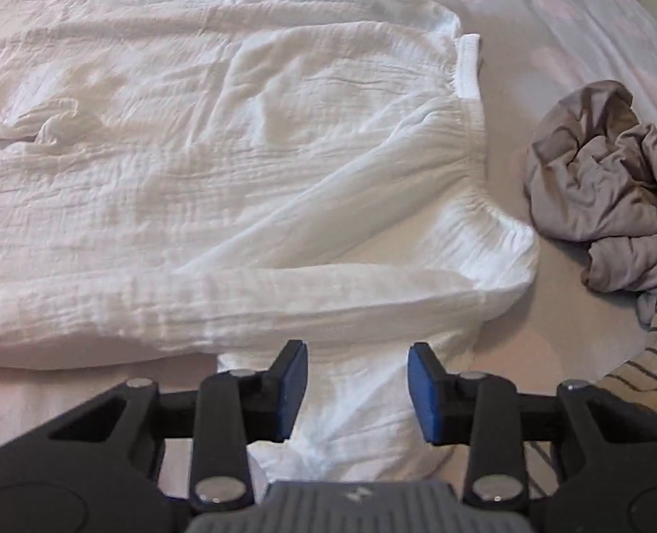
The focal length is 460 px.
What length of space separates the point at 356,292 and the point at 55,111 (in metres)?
0.26

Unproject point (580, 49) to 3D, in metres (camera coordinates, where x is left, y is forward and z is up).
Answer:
(-0.309, 0.477, 0.266)

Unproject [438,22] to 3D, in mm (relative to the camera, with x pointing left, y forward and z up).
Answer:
(-108, 420, 244)

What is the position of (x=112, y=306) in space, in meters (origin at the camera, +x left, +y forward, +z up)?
(0.105, 0.212, -0.020)

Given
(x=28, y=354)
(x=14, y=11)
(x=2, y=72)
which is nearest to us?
(x=28, y=354)

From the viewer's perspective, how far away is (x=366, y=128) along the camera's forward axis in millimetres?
340

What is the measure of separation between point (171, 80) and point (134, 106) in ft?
0.14

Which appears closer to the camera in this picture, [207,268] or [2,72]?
[207,268]

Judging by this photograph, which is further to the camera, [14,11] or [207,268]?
[14,11]

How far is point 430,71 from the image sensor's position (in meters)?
0.39

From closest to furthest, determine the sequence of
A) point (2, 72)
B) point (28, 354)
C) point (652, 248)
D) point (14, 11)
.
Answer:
point (28, 354) < point (652, 248) < point (2, 72) < point (14, 11)

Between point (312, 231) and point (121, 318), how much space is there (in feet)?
0.38

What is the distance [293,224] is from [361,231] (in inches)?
1.73

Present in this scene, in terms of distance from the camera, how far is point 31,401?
21.3cm

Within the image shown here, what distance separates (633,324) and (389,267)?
177 mm

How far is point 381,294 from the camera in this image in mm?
237

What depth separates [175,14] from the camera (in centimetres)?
39.7

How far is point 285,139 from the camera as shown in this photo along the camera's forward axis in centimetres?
33.2

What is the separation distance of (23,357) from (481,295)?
0.825 feet

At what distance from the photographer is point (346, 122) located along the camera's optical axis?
351 millimetres

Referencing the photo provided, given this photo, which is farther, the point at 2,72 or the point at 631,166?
the point at 2,72

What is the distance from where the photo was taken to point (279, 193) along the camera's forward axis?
11.94 inches

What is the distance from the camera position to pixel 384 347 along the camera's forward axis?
23.5cm
